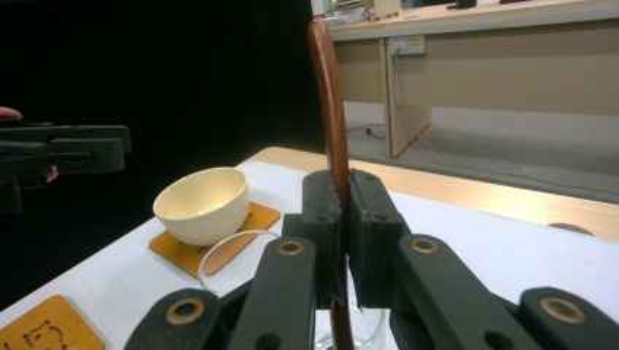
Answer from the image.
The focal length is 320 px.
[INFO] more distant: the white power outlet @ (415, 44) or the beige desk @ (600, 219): The white power outlet.
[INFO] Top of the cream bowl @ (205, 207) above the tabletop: 7.0 centimeters.
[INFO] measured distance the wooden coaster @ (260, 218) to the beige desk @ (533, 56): 138.2 centimeters.
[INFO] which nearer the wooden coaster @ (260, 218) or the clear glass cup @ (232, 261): The clear glass cup.
